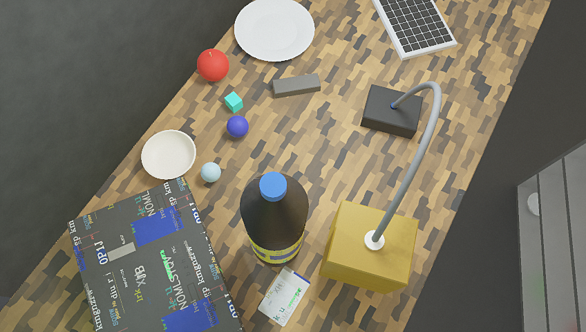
- What is the Euclidean distance between the card @ (284, 296) and the plate @ (274, 29)?
- 56.2 centimeters
- What is the Euclidean distance between the spot at pixel (13, 218) and the bottle @ (274, 217)?
- 96.3 centimeters
- What is the Euclidean distance between the spot at pixel (540, 63) and the block @ (233, 102)?
- 170.9 centimeters
- What is the Euclidean distance between the spot at pixel (429, 282) and the spot at pixel (77, 322)?
- 122.8 centimeters
